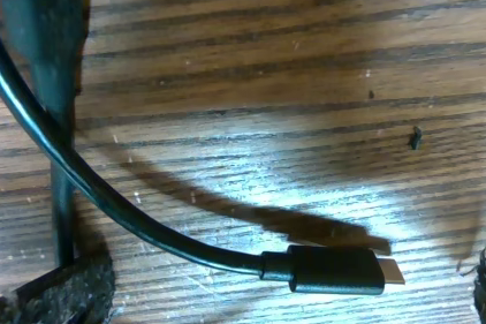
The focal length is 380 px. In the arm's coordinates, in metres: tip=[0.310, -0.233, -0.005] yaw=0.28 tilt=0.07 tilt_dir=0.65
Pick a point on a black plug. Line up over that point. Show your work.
Black plug: pixel (331, 270)
Spot straight below the gripper: (294, 272)
Offset right in the image: about 0.008 m
Offset up in the image: about 0.004 m
Image right, in the arm's axes = (cos(yaw), sin(yaw)) = (cos(0.28), sin(0.28)) = (0.961, 0.276)
Image up, in the arm's axes = (-sin(yaw), cos(yaw)) = (-0.276, 0.961)
Move = offset right * image right + offset up * image up = 0.008 * (0.961, 0.276) + 0.004 * (-0.276, 0.961) = (0.007, 0.006) m
Target = tip + move = (0.310, -0.233) + (0.007, 0.006) = (0.317, -0.227) m
Distance to move = sqrt(0.007^2 + 0.006^2) = 0.009 m
Lined up to begin with (within 0.02 m)? 0.009 < 0.02, so yes
